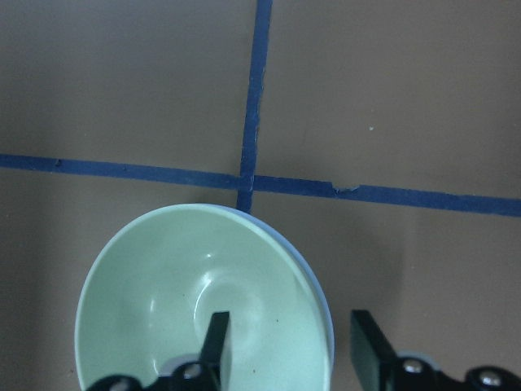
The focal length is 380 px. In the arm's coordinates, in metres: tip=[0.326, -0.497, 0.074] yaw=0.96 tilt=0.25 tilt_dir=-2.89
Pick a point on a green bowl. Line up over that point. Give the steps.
Green bowl: at (185, 262)
Where the gripper would land: (300, 305)
Gap right in the image: about -0.072 m
Gap up in the image: about 0.022 m
Image right, in the arm's axes = (cos(yaw), sin(yaw)) = (cos(0.96), sin(0.96)) = (0.574, 0.819)
Image up, in the arm's axes = (-sin(yaw), cos(yaw)) = (-0.819, 0.574)
Move = gap right * image right + gap up * image up = -0.072 * (0.574, 0.819) + 0.022 * (-0.819, 0.574) = (-0.059, -0.046) m
Target = tip + move = (0.326, -0.497) + (-0.059, -0.046) = (0.267, -0.543) m
Length of the move = sqrt((-0.059)^2 + (-0.046)^2) = 0.075 m
Lined up already (within 0.02 m)? 0.075 >= 0.02, so no
